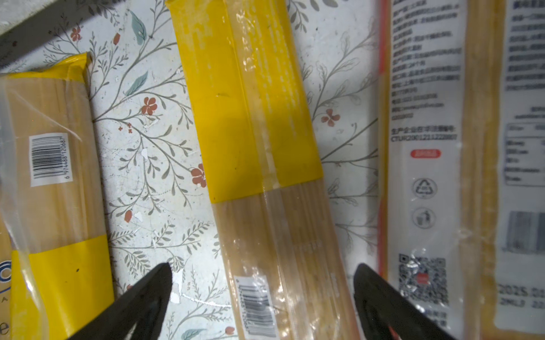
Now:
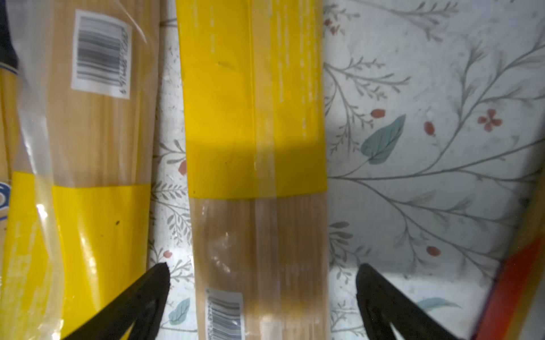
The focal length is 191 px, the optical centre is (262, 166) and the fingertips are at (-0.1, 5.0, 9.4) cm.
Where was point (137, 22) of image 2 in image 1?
[70, 129]
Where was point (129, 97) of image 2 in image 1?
[72, 179]
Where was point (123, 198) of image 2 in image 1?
[79, 251]
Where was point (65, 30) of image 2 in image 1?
[23, 151]
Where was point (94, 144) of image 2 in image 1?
[52, 218]
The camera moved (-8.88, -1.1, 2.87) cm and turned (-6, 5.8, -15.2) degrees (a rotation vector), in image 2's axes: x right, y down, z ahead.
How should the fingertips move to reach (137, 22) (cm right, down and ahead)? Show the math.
Match in image 1: (70, 129)
Lens distortion: small
Corrected for the turn = (70, 129) rotated by (6, -5.8, 15.2) degrees = (40, 41)
Parallax in x = 40 − 137 = -97 px
Pixels from centre = 40 − 262 = -222 px
Depth = (focal length × move right − pixels from centre × move ahead) / parallax = (191 × (-8.88) − (-222) × 2.87) / (-97) = (-1696.08 − (-637.14)) / (-97) = -1058.94 / (-97) = 10.9 cm
Right of the camera ≈ -7.2 cm
Down from the camera ≈ -7.7 cm
Offset = (right, down, depth) − fingertips = (-7.2, -7.7, 10.9) − (-0.1, 5.0, 9.4) = (-7.1, -12.7, 1.5) cm
Between the fingers? no
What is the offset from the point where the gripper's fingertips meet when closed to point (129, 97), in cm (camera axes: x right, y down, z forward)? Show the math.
Match in image 1: (72, 179)
Lens distortion: small
Corrected for the turn = (72, 179) rotated by (6, -5.8, 15.2) degrees = (33, 100)
Parallax in x = 33 − 129 = -96 px
Pixels from centre = 33 − 262 = -229 px
Depth = (focal length × move right − pixels from centre × move ahead) / parallax = (191 × (-8.88) − (-229) × 2.87) / (-96) = (-1696.08 − (-657.23)) / (-96) = -1038.85 / (-96) = 10.8 cm
Right of the camera ≈ -7.5 cm
Down from the camera ≈ -3.6 cm
Offset = (right, down, depth) − fingertips = (-7.5, -3.6, 10.8) − (-0.1, 5.0, 9.4) = (-7.4, -8.6, 1.4) cm
Between the fingers? no
